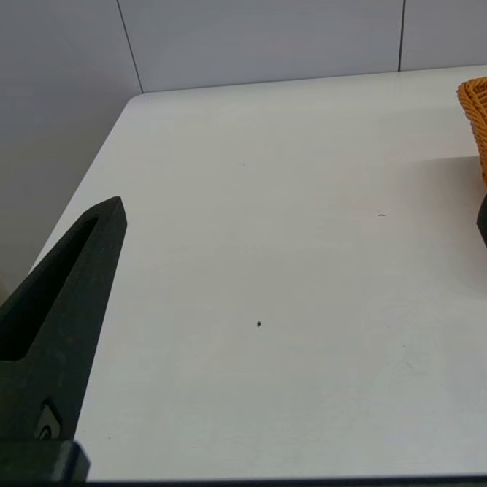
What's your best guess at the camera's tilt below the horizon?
41°
